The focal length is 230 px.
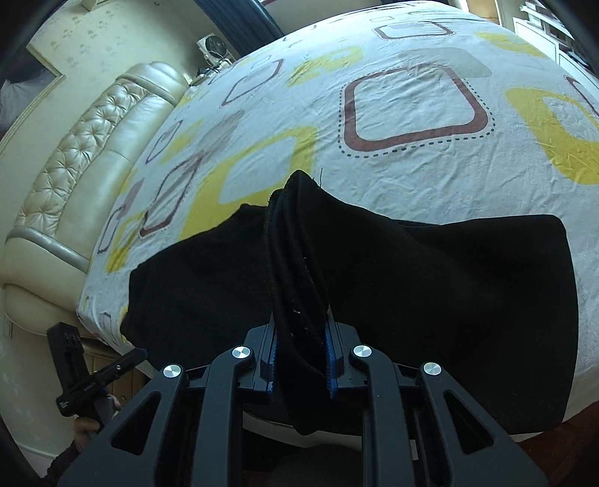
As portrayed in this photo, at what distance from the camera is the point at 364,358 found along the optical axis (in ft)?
0.230

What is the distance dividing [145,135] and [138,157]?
17.3 centimetres

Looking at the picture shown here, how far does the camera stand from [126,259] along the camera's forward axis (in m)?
0.495

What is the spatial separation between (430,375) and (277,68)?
0.811 m

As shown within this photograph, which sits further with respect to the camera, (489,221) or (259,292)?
(259,292)

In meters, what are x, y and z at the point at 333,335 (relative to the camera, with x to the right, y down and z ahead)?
(0.012, 0.033, 0.085)

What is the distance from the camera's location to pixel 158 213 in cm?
47.6

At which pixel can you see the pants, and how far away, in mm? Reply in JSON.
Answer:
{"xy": [431, 292], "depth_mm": 134}

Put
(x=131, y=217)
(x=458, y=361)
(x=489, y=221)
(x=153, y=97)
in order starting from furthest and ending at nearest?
(x=153, y=97) → (x=131, y=217) → (x=489, y=221) → (x=458, y=361)

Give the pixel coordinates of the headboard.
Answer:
[94, 150]

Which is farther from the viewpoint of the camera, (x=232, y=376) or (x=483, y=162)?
(x=483, y=162)

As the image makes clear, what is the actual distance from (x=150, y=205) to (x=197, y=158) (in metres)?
0.206

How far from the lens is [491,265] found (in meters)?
0.128

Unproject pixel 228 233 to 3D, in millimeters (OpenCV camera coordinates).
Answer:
(-92, -21, 273)

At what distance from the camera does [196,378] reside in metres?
0.066

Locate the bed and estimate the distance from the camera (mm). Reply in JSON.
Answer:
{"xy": [412, 112], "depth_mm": 241}

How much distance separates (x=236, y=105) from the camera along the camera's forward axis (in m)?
0.552

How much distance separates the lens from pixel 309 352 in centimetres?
9.2

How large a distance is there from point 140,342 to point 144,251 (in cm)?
23.3

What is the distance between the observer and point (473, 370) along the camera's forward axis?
0.108m
